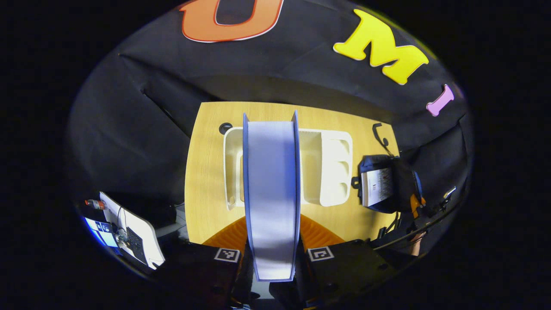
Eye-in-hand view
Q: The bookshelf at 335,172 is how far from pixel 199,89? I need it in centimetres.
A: 59.7
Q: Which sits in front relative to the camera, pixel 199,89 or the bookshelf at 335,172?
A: bookshelf at 335,172
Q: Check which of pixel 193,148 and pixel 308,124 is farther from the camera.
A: pixel 308,124
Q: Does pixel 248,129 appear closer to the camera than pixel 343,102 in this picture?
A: Yes
